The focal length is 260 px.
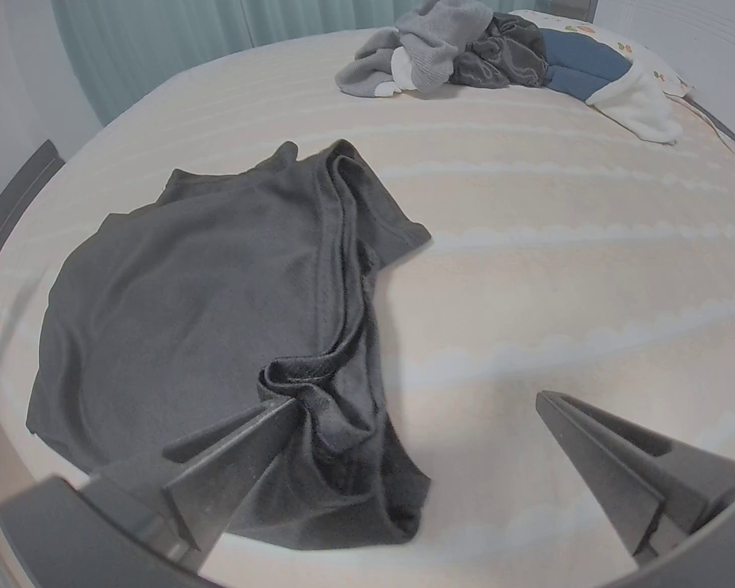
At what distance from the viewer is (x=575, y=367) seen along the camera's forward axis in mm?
102

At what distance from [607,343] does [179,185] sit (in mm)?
326

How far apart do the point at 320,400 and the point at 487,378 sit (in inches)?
2.86

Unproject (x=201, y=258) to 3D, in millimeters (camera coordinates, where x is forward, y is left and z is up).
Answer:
(148, 101, 20)

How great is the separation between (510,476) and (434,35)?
15.91 inches

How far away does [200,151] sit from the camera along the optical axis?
10.78 inches

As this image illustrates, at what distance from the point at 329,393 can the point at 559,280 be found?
0.443ft

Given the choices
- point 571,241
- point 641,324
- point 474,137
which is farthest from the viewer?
point 474,137

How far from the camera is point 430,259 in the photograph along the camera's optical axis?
147mm

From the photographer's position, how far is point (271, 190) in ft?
0.55

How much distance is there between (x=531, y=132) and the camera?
0.21 meters

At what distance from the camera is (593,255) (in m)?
0.13

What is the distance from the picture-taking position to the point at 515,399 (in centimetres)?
10.2

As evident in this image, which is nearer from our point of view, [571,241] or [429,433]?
[429,433]

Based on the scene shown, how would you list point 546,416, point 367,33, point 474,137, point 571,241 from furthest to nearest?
point 367,33 > point 474,137 > point 571,241 > point 546,416

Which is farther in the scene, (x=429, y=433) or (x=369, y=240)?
(x=369, y=240)

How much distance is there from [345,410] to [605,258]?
0.18 meters

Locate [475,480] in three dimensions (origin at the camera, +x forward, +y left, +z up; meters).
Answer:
(0.089, -0.041, -0.077)

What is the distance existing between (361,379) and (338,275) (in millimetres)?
48

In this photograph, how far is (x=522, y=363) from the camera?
0.11 m

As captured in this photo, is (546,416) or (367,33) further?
(367,33)

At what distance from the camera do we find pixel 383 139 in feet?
0.72

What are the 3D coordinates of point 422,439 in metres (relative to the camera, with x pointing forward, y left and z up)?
(0.102, -0.021, -0.061)
